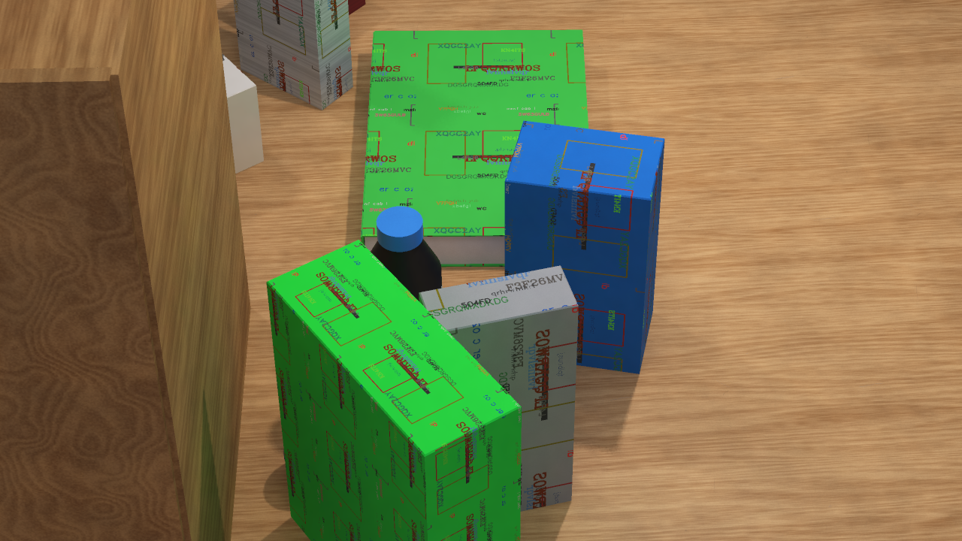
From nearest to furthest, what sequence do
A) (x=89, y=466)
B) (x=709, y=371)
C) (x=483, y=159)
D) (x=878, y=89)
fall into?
(x=89, y=466) → (x=709, y=371) → (x=483, y=159) → (x=878, y=89)

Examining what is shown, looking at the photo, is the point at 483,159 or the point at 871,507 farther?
the point at 483,159

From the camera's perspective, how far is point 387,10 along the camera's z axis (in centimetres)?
175.4

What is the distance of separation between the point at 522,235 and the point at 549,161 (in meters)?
0.05

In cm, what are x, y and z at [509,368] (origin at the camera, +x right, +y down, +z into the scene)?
(1.7, 5.9, 125.9)

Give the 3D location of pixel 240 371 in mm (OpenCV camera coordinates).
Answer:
(-163, 68, 1413)

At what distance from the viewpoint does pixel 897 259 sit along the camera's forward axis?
152.6 cm

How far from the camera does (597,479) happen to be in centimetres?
137.2

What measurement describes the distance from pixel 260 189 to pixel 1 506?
517 mm

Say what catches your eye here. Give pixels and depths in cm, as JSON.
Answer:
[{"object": "box", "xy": [590, 230], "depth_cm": 136.1}]

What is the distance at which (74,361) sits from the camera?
1.04 metres

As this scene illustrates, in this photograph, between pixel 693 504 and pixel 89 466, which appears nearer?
pixel 89 466

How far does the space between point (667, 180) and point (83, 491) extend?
2.059 feet

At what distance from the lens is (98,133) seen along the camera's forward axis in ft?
3.09

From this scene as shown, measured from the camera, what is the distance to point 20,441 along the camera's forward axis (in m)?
1.08

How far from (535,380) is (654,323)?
0.746 feet

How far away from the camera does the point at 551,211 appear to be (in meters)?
1.36

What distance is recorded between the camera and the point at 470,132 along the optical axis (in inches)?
62.47
